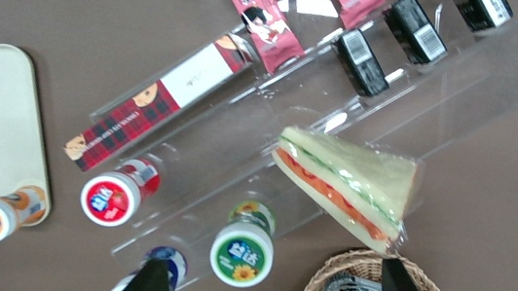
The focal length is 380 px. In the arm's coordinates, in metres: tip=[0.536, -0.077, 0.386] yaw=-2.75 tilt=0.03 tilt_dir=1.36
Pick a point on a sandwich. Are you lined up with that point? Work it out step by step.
Sandwich: pixel (363, 185)
Going straight down, the gripper lands at: (297, 156)
Offset right in the picture ≈ 0.057 m
Offset up in the picture ≈ -0.016 m
Picture right, in the arm's axes = (cos(yaw), sin(yaw)) = (cos(-2.75), sin(-2.75)) = (-0.924, -0.382)
Picture up, in the arm's axes = (-sin(yaw), cos(yaw)) = (0.382, -0.924)
Move = offset right * picture right + offset up * picture up = 0.057 * (-0.924, -0.382) + (-0.016) * (0.382, -0.924) = (-0.059, -0.007) m
New position = tip + move = (0.536, -0.077) + (-0.059, -0.007) = (0.477, -0.084) m
Length of the move = sqrt((-0.059)^2 + (-0.007)^2) = 0.059 m
Lined up (within 0.02 m)? 0.059 >= 0.02, so no
